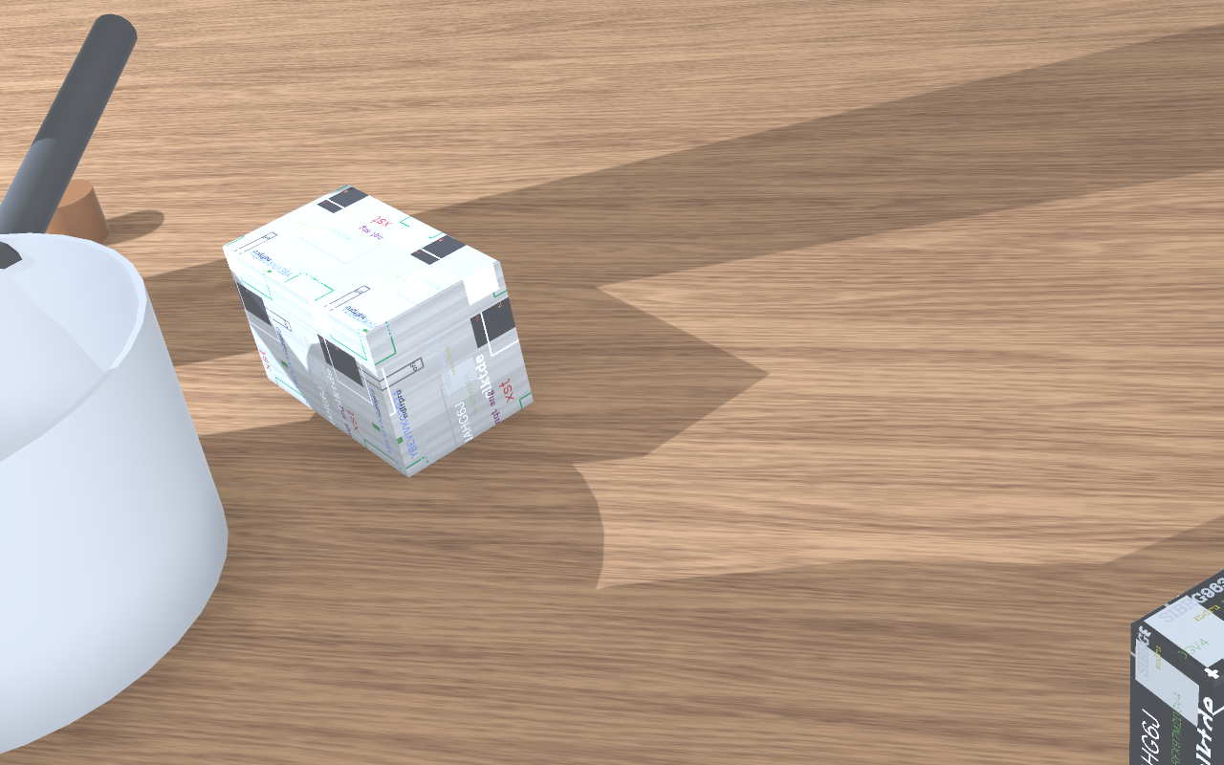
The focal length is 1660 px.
How far from the camera would you say the box at (382, 325) is? Roughly is fine.
67 cm
How far from the camera would you say the point at (176, 575) is? Roughly is fine.
64 cm
How far from the camera would you say the point at (427, 327) is? Roughly is fine.
68 cm
